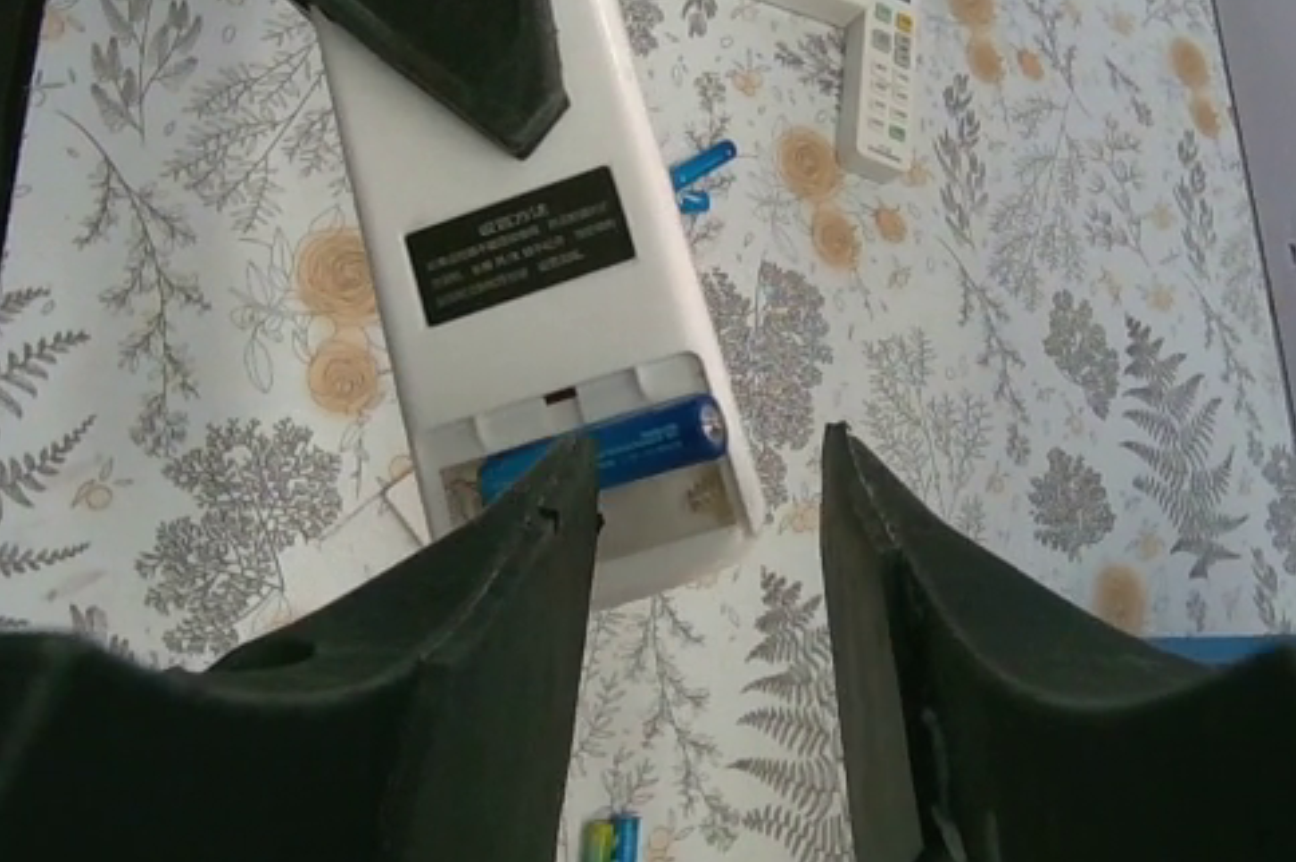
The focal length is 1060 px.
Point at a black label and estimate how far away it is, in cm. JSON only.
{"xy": [536, 242], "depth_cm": 17.3}
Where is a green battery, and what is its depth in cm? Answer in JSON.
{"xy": [601, 839], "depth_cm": 39.2}
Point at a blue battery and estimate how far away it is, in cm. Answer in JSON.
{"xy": [684, 432], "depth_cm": 16.2}
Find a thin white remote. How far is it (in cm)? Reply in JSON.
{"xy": [874, 121], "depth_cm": 54.0}
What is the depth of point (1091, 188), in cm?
64.1
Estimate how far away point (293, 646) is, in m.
0.075
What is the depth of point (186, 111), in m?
0.395
